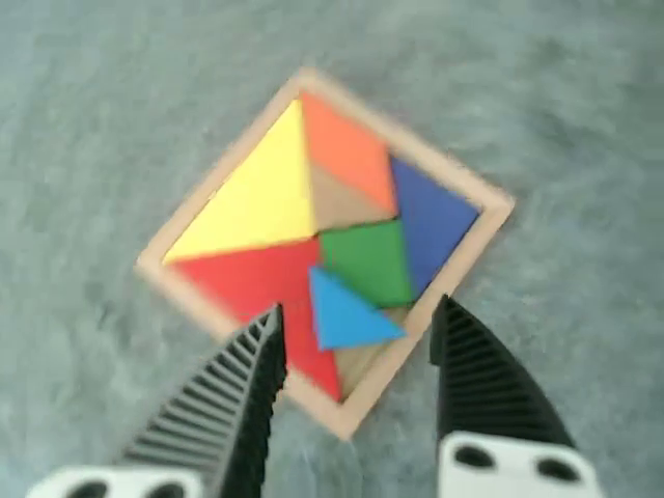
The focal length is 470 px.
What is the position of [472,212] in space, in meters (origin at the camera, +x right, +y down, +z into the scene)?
(0.064, -0.013, 0.200)

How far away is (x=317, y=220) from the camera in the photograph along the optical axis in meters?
0.205

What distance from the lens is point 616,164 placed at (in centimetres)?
19.7

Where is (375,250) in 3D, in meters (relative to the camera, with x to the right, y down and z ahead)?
(0.023, 0.003, 0.201)

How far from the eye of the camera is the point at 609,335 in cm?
18.7

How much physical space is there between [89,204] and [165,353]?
0.252 feet

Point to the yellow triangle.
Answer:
(254,192)

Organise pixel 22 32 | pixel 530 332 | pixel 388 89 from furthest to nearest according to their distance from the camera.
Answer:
1. pixel 22 32
2. pixel 388 89
3. pixel 530 332

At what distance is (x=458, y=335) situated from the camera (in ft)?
0.347

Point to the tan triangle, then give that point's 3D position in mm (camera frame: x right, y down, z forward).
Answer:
(338,202), at (7, -18, 205)

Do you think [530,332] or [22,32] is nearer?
[530,332]

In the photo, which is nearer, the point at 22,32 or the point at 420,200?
the point at 420,200

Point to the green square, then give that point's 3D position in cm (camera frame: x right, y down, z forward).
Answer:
(364, 260), at (1.8, 0.7, 20.1)

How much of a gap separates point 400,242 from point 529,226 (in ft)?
0.173

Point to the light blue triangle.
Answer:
(347, 312)

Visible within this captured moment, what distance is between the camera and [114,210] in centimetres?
21.3

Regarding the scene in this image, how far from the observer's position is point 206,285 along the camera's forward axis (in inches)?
8.06

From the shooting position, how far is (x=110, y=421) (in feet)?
0.640

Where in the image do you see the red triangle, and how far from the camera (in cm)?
(250, 280), 20.4 cm

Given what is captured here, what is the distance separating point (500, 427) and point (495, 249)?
12.5 centimetres

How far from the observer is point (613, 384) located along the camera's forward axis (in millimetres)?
185

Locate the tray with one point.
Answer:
(497, 206)

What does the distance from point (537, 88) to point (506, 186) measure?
46 mm
